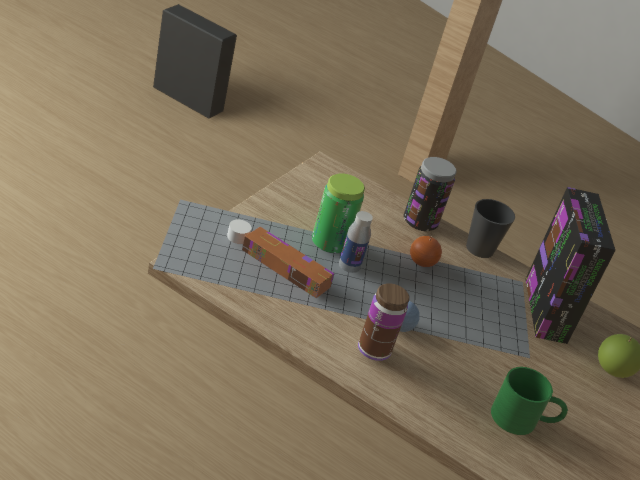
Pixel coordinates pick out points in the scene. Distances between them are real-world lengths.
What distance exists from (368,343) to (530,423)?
11.62 inches

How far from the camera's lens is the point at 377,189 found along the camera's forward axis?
6.825 feet

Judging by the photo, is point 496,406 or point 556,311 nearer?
point 496,406

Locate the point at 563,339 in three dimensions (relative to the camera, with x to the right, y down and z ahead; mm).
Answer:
(452, 185, 1804)

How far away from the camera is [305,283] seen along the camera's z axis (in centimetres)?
175.8

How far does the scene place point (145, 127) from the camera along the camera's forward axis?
3.226m

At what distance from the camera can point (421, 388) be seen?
163.7cm

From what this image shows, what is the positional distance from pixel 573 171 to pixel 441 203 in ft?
5.933

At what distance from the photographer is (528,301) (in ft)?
6.193

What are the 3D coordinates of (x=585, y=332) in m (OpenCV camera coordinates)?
(0.505, 0.176, 1.850)

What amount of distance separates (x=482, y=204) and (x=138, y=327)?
100.2 cm

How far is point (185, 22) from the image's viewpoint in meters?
3.219

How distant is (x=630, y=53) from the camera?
3835 millimetres

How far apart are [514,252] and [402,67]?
1.172 m

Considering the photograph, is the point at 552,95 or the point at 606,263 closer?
the point at 606,263

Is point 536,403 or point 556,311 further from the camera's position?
point 556,311

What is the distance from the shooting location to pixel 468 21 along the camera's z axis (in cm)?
294.2
